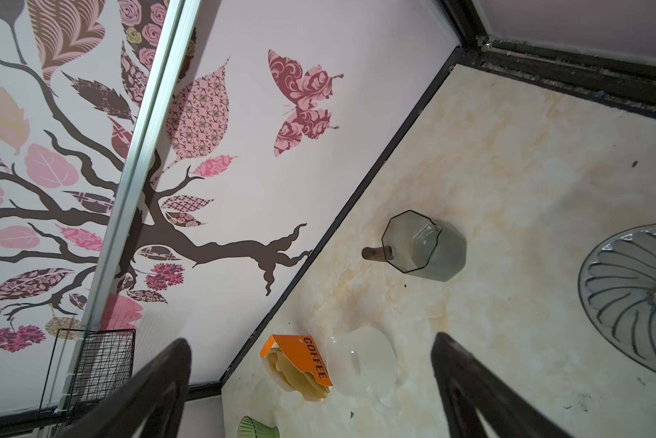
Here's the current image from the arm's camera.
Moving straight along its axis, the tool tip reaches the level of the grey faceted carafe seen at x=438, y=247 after 0.200 m.
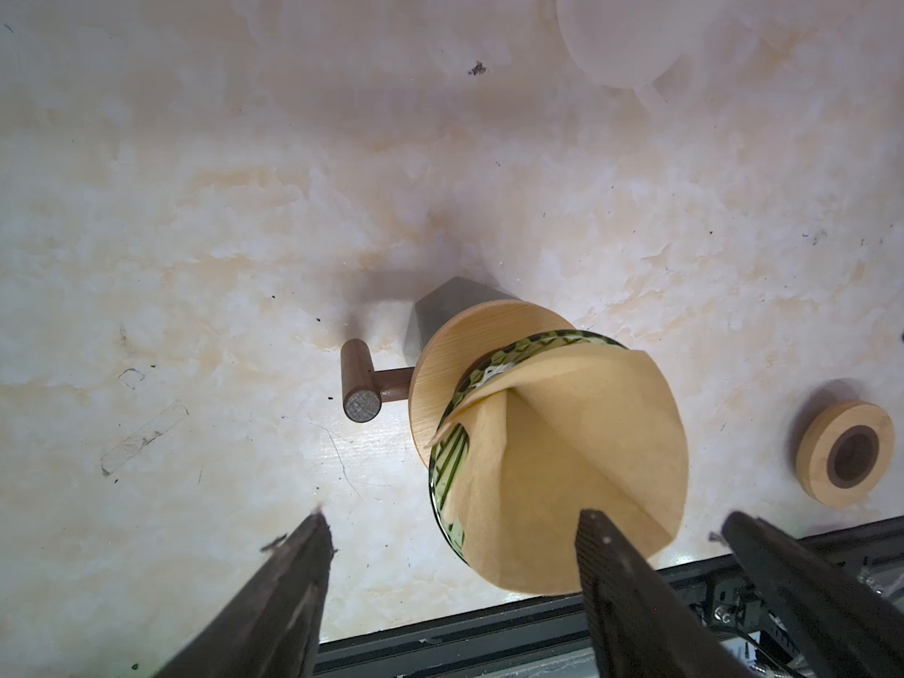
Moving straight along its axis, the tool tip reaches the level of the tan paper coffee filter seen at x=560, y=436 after 0.080 m.
